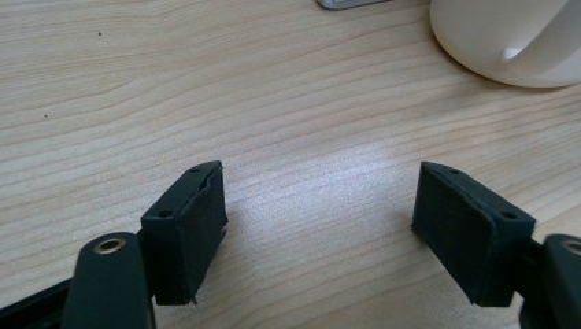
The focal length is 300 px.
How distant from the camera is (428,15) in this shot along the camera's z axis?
163 millimetres

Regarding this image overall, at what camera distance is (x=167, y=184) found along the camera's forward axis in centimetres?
11.1

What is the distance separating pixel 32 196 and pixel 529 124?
0.658ft

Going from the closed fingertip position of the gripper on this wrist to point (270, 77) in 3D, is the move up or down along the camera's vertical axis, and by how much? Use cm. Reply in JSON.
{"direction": "up", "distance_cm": 4.7}

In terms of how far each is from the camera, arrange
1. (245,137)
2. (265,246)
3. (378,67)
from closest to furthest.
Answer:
(265,246)
(245,137)
(378,67)

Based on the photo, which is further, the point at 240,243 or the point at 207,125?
the point at 207,125

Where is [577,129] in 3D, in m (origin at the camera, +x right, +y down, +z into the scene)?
(0.121, -0.014, 0.124)

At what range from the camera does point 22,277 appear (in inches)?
3.73

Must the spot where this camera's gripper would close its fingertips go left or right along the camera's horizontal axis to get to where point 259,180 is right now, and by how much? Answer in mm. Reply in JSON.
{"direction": "left", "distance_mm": 22}

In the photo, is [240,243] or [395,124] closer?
[240,243]

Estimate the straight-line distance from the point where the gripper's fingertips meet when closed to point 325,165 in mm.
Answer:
8

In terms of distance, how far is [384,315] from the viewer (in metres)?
0.089

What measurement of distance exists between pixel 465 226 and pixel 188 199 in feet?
0.215

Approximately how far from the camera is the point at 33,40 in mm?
152

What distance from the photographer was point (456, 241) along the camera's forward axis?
7.3 cm

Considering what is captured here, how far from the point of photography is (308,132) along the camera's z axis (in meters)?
0.124

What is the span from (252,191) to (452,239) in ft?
0.216

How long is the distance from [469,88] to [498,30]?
0.026 m

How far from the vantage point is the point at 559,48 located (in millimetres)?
92

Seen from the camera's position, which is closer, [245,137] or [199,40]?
[245,137]

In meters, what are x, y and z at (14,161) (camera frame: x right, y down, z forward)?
(-0.109, -0.001, 0.116)

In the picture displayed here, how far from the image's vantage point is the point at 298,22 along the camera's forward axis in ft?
0.525

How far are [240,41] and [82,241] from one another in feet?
0.370

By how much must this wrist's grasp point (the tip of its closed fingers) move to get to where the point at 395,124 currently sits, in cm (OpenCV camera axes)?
(3.4, -2.4, 1.3)

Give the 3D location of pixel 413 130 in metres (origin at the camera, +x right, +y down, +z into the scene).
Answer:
(0.052, -0.014, 0.124)

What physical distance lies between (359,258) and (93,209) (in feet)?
0.313

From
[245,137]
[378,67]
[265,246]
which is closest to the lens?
[265,246]
